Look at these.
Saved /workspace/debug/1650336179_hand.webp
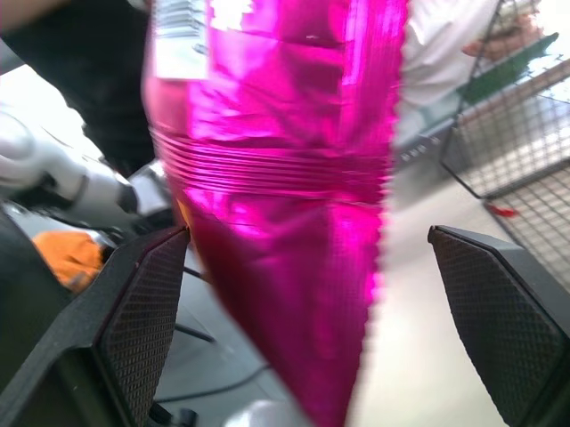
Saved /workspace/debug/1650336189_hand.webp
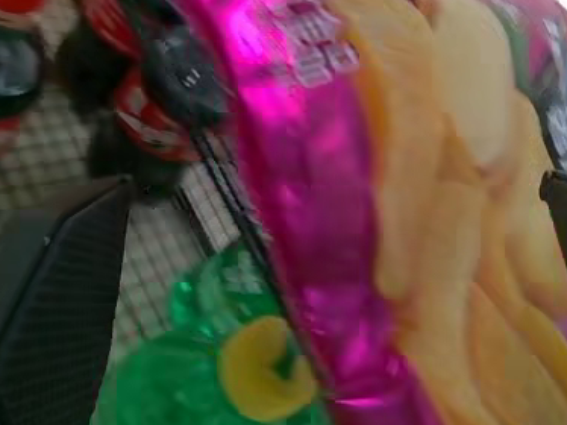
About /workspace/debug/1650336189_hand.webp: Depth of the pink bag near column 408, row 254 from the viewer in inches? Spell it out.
Four inches

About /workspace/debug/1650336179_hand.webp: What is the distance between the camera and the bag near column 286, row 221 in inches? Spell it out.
Four inches

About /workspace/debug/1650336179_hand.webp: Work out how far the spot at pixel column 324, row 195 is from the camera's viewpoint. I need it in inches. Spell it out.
Four inches

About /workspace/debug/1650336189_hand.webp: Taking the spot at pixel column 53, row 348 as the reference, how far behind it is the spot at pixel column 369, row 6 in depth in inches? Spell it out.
Two inches

